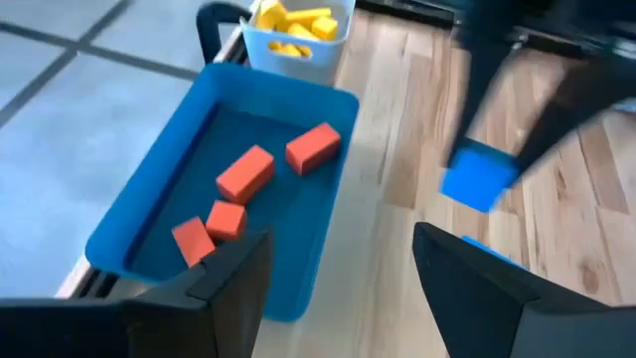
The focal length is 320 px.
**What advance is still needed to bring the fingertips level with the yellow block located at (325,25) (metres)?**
~0.436 m

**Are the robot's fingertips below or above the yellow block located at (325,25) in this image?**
below

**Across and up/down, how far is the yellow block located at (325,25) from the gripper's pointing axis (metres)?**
left: 0.004 m, up: 0.112 m

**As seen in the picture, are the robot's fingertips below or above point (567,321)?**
above

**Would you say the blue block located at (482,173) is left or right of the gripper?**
right

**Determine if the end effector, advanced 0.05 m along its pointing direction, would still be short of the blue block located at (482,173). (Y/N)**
Y

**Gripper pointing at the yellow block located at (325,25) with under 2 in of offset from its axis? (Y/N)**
N

